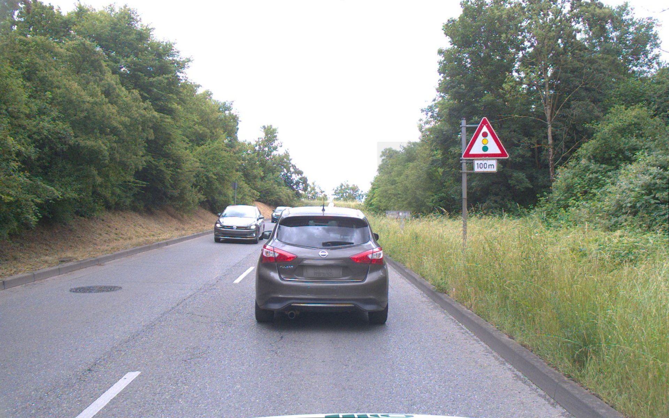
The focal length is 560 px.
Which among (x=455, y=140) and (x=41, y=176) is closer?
(x=41, y=176)

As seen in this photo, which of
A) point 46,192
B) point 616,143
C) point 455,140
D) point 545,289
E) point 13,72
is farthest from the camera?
point 455,140

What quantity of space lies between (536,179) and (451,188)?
670 centimetres

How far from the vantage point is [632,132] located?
22.6 meters

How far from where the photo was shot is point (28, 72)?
45.6ft

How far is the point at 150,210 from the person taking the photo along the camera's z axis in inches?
1093

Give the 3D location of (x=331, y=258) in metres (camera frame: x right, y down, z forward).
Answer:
(-0.10, 0.62, 6.90)

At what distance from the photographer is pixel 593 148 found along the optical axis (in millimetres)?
22448

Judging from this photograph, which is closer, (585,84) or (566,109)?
(566,109)

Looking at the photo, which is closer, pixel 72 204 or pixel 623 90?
pixel 72 204

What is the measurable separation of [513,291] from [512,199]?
30.0 meters

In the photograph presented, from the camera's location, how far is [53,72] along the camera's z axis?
15305 millimetres

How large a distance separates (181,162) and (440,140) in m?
14.4

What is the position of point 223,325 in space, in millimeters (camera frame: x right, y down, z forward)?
(-1490, 1467, 7226)

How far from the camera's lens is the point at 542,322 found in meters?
5.64

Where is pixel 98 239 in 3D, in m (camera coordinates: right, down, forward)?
(-7.75, 1.05, 18.08)

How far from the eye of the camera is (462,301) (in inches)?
332

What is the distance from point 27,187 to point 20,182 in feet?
4.24

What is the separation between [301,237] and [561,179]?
56.5 ft

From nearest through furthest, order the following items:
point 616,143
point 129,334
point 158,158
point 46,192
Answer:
point 129,334, point 46,192, point 616,143, point 158,158

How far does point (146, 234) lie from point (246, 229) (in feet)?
13.4

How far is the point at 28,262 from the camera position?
12.8 meters

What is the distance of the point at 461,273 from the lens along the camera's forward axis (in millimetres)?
8952
